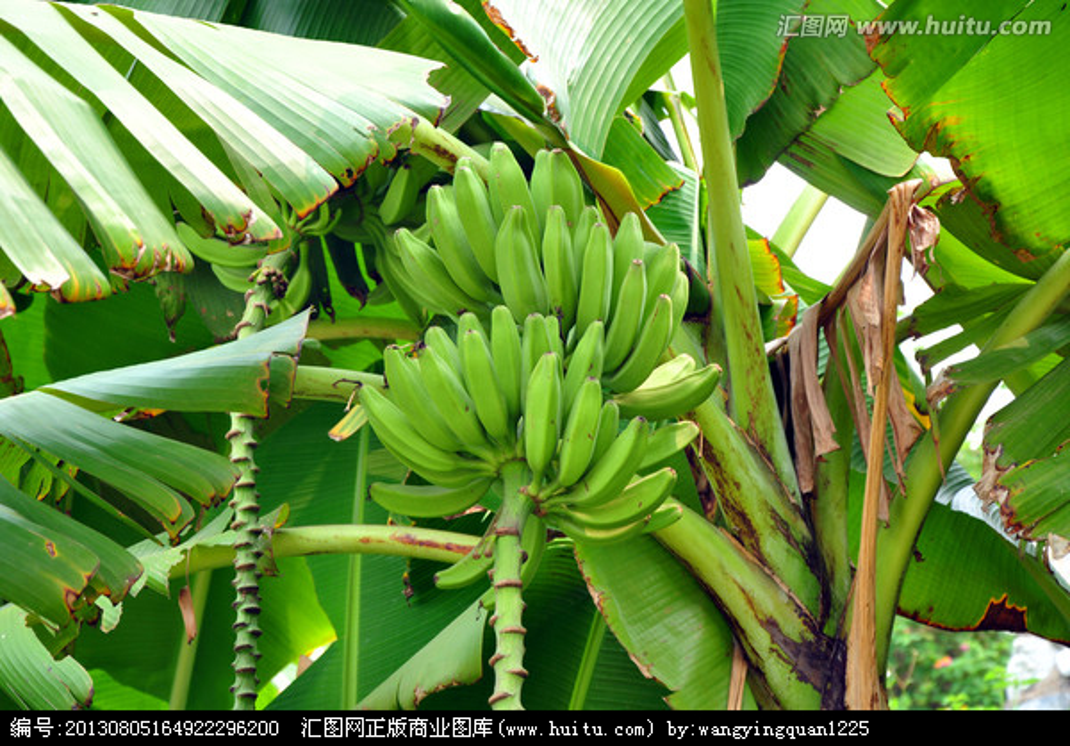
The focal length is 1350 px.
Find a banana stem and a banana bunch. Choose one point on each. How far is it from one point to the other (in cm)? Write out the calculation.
Banana stem: pixel (248, 516), depth ≈ 159.3 cm
Banana bunch: pixel (532, 427), depth ≈ 135.7 cm
Offset across the image ≈ 35.3 cm
Depth offset = 159.3 - 135.7 = 23.6 cm
Total distance = √(offset across the image² + depth offset²) = √(35.3² + 23.6²) = 42.5 cm
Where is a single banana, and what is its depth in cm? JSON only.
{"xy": [543, 414], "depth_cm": 135.0}
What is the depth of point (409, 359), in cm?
143.8
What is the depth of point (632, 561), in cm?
175.8
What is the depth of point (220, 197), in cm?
130.5
